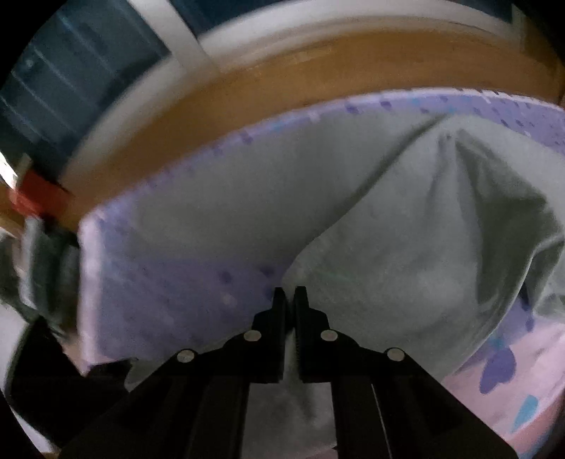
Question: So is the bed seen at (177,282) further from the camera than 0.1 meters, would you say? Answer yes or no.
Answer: yes

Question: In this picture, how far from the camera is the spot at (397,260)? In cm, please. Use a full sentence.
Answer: The camera sees the spot at (397,260) at a depth of 15.1 centimeters.

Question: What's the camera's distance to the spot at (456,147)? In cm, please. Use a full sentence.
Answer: Looking through the camera, the spot at (456,147) is about 15.1 centimeters away.

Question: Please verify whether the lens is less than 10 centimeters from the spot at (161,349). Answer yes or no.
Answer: no

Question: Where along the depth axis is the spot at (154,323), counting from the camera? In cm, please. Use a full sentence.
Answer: Looking through the camera, the spot at (154,323) is about 20.7 centimeters away.

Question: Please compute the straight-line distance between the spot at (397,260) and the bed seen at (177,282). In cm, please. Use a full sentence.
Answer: The real-world distance between the spot at (397,260) and the bed seen at (177,282) is approximately 21.6 centimeters.

